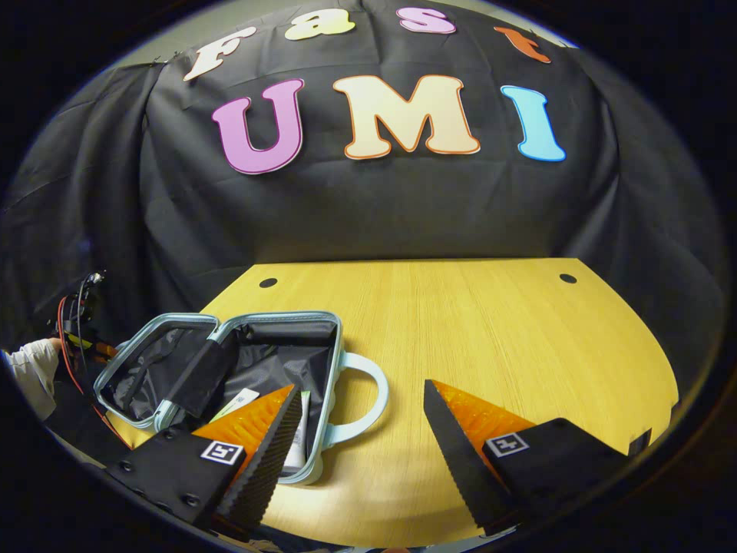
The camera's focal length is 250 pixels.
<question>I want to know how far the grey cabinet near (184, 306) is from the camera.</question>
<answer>Not in view.</answer>
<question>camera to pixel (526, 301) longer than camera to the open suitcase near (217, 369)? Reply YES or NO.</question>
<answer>YES.</answer>
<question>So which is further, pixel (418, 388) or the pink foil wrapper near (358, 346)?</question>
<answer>No pink foil wrapper in view.</answer>
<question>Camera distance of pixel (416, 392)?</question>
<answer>32.1 centimeters.</answer>
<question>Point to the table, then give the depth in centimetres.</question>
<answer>(480, 329), 42.6 centimeters</answer>
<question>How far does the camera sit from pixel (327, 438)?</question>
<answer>20.8 centimeters.</answer>
